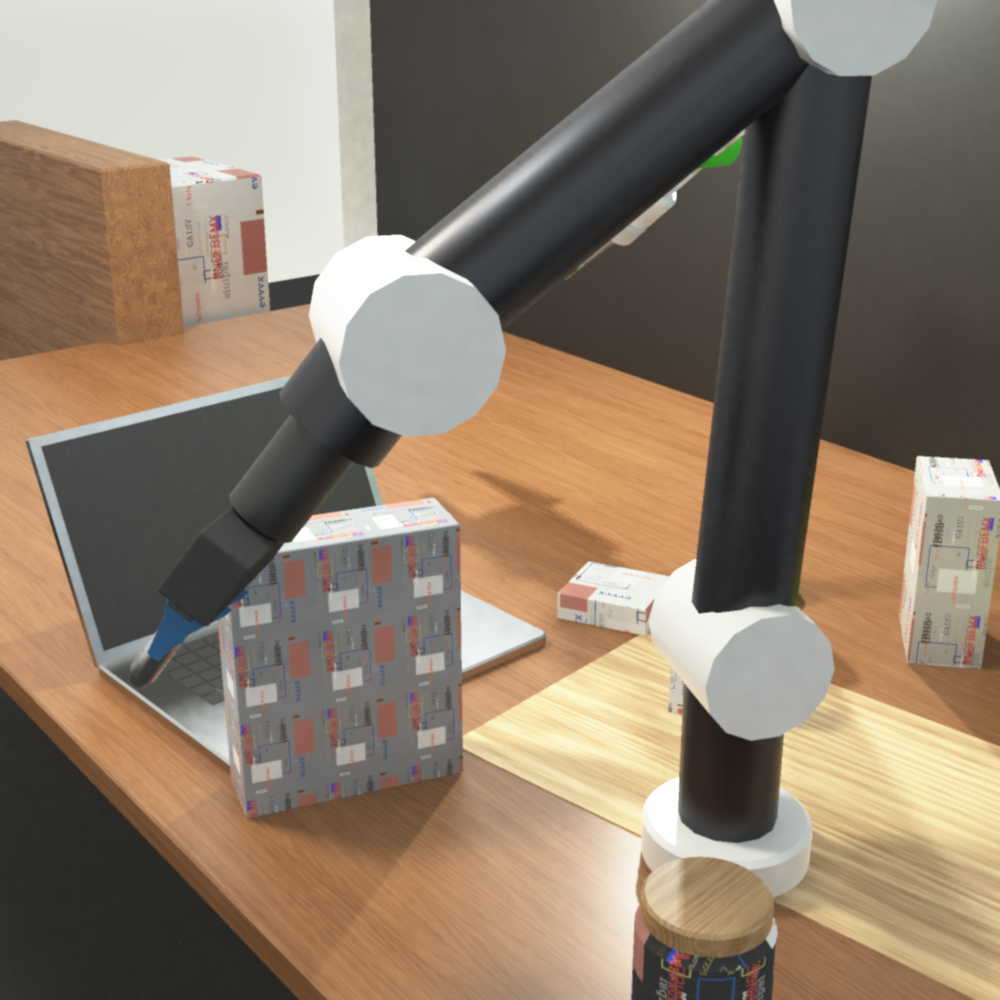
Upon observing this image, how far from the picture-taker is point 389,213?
2.509 m

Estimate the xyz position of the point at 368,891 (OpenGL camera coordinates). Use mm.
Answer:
(-91, -270, -1006)

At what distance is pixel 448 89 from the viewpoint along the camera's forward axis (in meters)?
2.297

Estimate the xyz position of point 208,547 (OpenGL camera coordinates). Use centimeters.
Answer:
(-15.4, -2.5, -77.2)

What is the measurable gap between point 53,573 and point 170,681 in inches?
11.82

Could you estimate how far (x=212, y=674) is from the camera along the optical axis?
1265mm

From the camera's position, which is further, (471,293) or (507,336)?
(507,336)

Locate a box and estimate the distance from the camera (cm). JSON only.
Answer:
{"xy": [347, 660], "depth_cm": 107.0}

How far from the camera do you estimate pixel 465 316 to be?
2.523 feet

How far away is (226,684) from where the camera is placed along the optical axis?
1087 millimetres

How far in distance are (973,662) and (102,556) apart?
780 mm

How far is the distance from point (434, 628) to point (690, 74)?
467 mm

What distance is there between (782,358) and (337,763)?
1.526 ft

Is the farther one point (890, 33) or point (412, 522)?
point (412, 522)

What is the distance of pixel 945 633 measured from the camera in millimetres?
1290

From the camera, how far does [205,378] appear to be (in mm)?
2103

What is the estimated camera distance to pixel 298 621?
104.4 cm

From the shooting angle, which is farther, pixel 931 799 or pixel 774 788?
pixel 931 799
